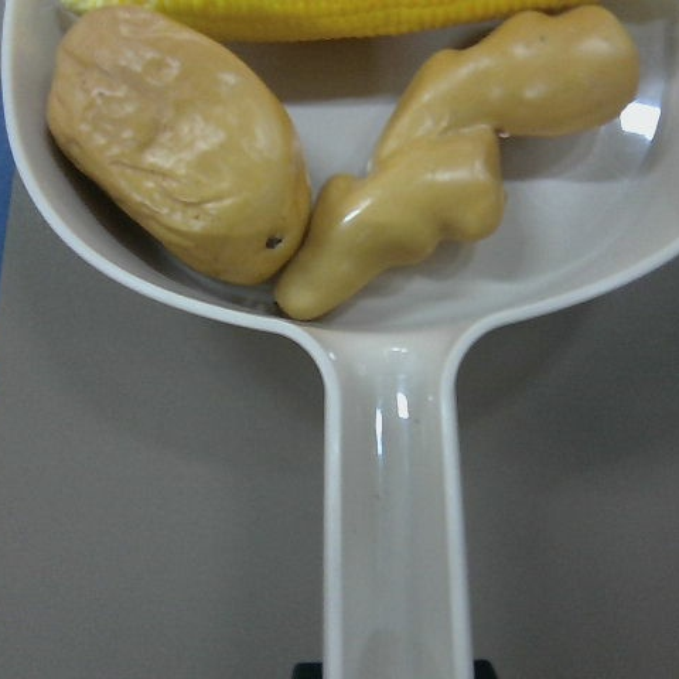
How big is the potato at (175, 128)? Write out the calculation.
Actual size ≈ 8.1 cm
Opposite edges: (68, 32), (301, 242)
Apparent size = √((301 − 68)² + (242 − 32)²) = 314 px
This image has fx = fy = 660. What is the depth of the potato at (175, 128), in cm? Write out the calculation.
Distance from the camera = focal length × actual size ÷ apparent size = 660 × 8.1 ÷ 314 = 17.0 cm
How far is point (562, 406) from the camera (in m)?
0.216
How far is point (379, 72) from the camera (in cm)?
22.4
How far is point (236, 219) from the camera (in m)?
0.171
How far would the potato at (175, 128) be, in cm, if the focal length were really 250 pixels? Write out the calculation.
Distance from the camera = focal length × actual size ÷ apparent size = 250 × 8.1 ÷ 314 = 6.4 cm
